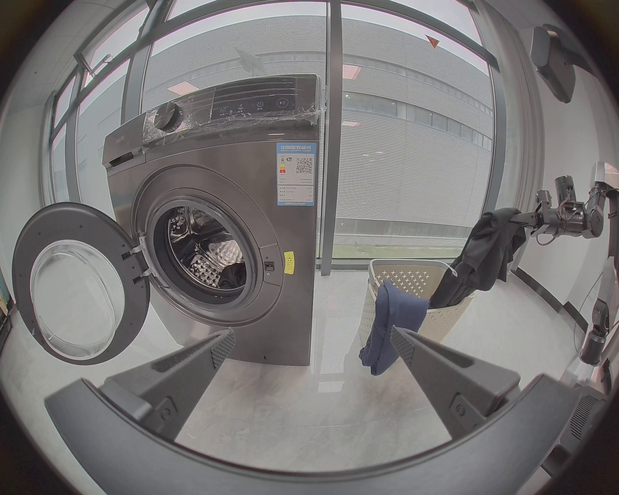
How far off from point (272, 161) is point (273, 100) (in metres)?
0.104

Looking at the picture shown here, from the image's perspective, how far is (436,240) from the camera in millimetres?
1206

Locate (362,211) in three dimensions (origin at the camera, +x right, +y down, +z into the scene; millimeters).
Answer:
(358, -244, 1096)

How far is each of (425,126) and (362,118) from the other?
1.509 feet

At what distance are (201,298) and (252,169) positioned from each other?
16.08 inches

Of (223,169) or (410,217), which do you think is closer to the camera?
(223,169)

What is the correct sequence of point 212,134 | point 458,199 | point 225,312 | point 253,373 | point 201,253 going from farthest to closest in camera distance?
1. point 458,199
2. point 201,253
3. point 253,373
4. point 225,312
5. point 212,134

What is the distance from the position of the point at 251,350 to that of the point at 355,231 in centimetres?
96.5

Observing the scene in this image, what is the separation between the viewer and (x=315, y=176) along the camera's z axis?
27.3 cm

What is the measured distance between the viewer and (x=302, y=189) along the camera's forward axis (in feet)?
0.925

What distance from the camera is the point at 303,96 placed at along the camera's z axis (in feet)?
0.688

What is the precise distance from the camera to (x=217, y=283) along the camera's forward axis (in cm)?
55.3

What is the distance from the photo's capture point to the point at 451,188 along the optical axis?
1011 mm

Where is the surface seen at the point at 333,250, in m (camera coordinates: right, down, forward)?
(0.177, 0.021, 1.222)

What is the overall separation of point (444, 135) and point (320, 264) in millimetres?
1305

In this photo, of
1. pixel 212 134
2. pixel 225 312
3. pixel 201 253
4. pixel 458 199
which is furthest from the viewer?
pixel 458 199

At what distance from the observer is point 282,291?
1.248 ft

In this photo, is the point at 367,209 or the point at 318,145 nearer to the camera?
the point at 318,145

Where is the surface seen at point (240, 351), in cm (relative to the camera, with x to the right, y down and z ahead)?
(-24.9, 37.6, 51.7)

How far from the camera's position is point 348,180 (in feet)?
3.298

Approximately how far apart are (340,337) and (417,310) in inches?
16.47

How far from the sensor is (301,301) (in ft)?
1.291

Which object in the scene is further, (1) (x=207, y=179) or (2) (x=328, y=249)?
(2) (x=328, y=249)
